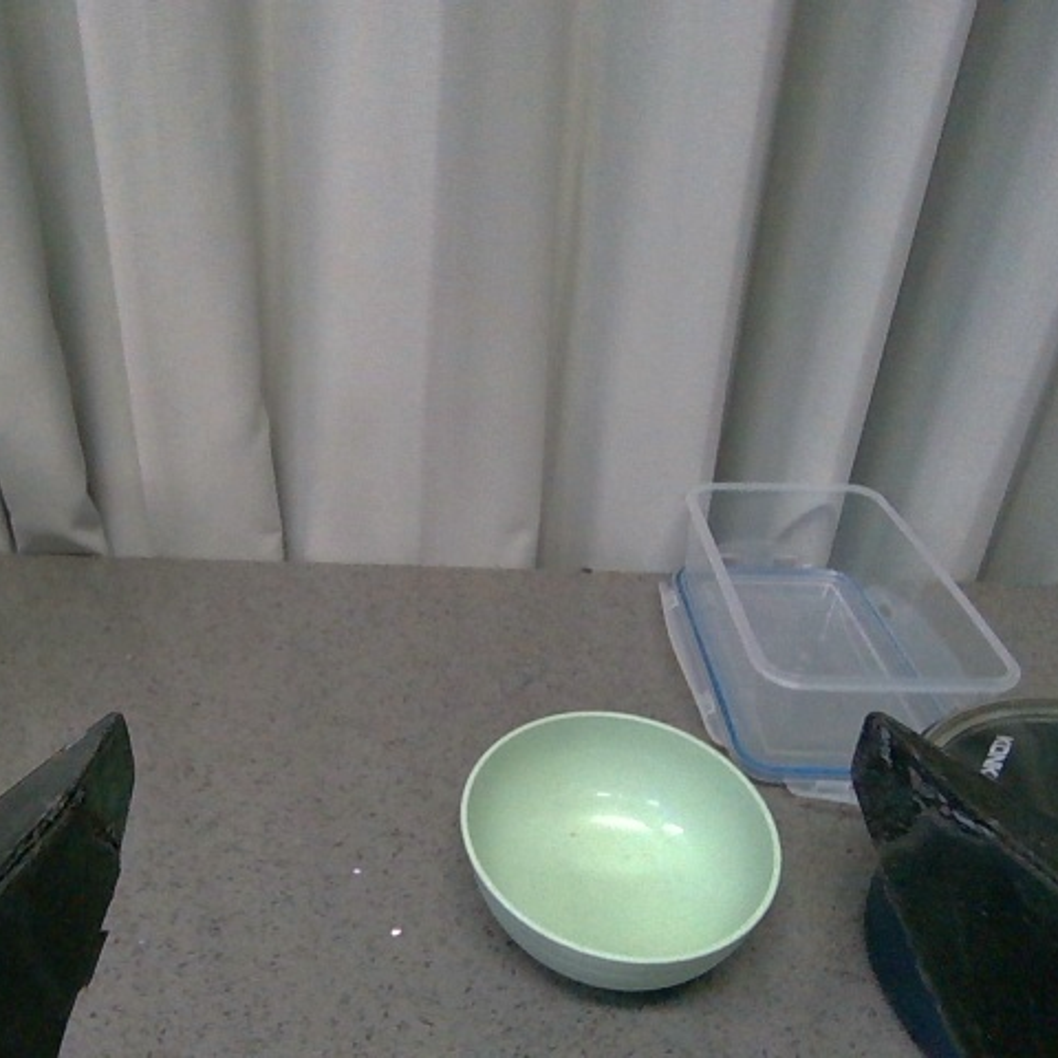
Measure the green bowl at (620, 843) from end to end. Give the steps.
Real size: about 13.4 cm
Endpoints: (507, 737), (726, 955)
Size in the image = sqrt((726 - 507)^2 + (955 - 737)^2) = 309 px
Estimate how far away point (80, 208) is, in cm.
56.7
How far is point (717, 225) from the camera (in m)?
0.533
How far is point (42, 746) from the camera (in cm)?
50.3
